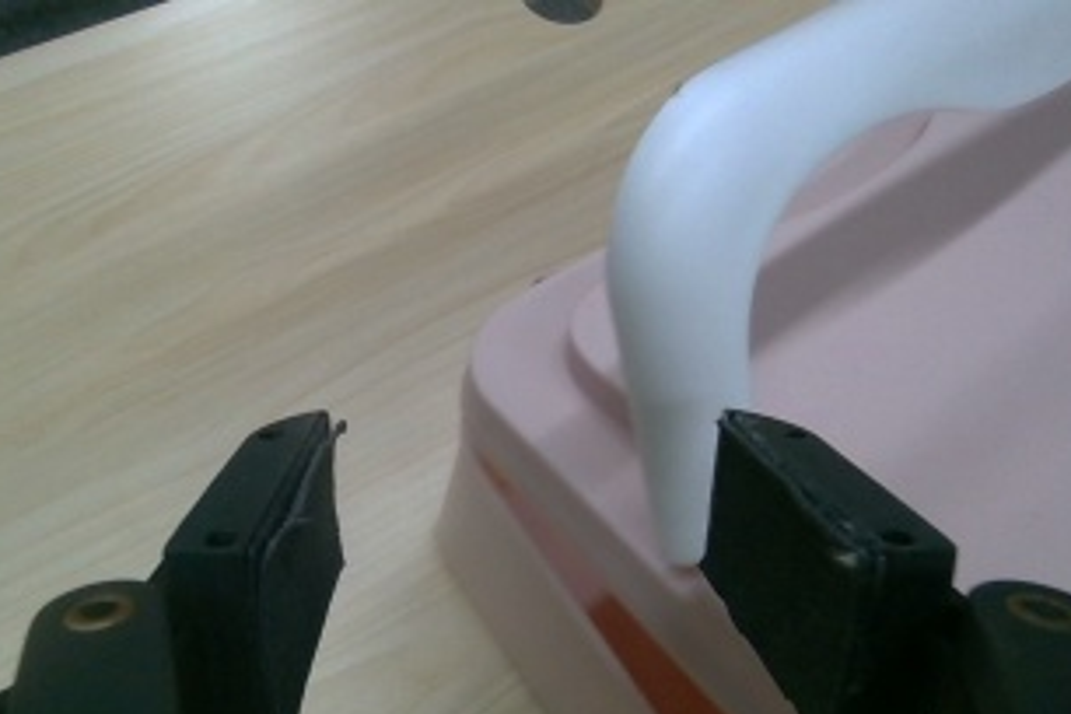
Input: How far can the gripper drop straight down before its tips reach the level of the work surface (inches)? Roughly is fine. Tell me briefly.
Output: The fingertips are 8 inches off the work surface.
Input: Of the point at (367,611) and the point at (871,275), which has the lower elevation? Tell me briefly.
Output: The one that's lower is the point at (367,611).
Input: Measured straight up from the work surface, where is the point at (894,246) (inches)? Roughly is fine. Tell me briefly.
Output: Relative to the work surface, the height of the point at (894,246) is 6 inches.
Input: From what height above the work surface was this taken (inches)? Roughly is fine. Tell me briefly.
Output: The camera is 12 inches above the work surface.
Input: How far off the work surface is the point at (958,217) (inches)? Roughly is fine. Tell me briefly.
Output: Measured up from the work surface, the point at (958,217) is at 6 inches.
